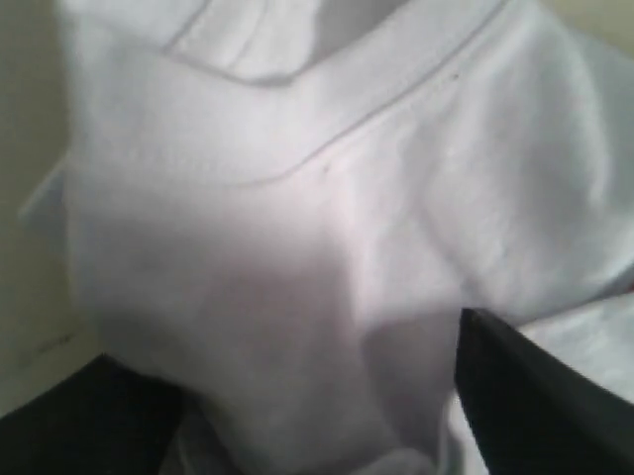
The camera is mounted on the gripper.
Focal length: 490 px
Relative to where the jaws point in the wrist view, the white T-shirt near column 307, row 178 is 4.0cm up.
The off-center distance of the white T-shirt near column 307, row 178 from the gripper centerline is 0.3cm left.
The axial distance from the jaws to the white T-shirt near column 307, row 178 is 0.8cm.
